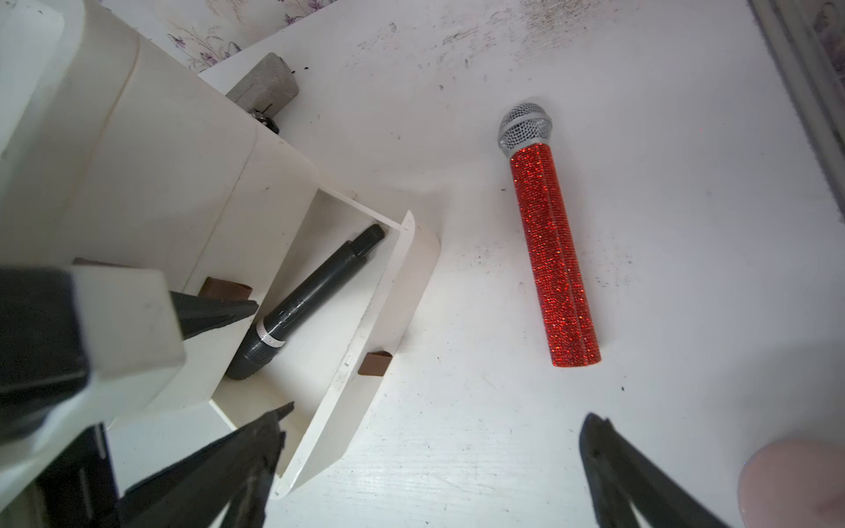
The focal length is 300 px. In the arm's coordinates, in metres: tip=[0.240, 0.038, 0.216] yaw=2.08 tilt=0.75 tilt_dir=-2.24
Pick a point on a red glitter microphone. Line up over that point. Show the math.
Red glitter microphone: pixel (553, 255)
Spot straight below the gripper: (497, 367)
Offset right in the image ~ 0.055 m
Offset up in the image ~ 0.092 m
Image right, in the arm's axes = (cos(yaw), sin(yaw)) = (cos(2.08), sin(2.08)) = (-0.487, 0.873)
Image up, in the arm's axes = (-sin(yaw), cos(yaw)) = (-0.873, -0.487)
Move = offset right * image right + offset up * image up = 0.055 * (-0.487, 0.873) + 0.092 * (-0.873, -0.487) = (-0.107, 0.003) m
Target = tip + move = (0.240, 0.038) + (-0.107, 0.003) = (0.133, 0.041) m
Length of the move = sqrt((-0.107)**2 + 0.003**2) = 0.107 m
Lined up already (within 0.02 m)? 0.107 >= 0.02, so no
